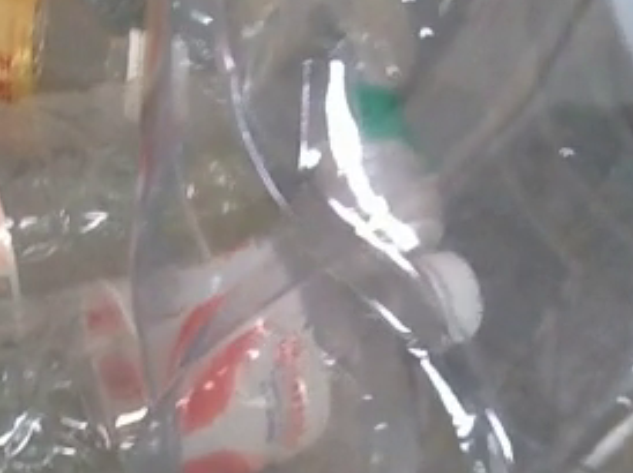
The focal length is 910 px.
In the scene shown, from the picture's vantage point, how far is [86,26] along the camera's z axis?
1.036 ft

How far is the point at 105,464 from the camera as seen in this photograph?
22.6 centimetres

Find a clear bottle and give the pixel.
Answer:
[541, 386]

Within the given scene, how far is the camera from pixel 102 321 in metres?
0.234

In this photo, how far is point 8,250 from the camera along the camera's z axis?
9.88 inches

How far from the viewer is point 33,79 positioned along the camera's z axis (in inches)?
11.66

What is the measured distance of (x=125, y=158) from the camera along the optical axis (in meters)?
0.277

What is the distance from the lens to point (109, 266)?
266 mm
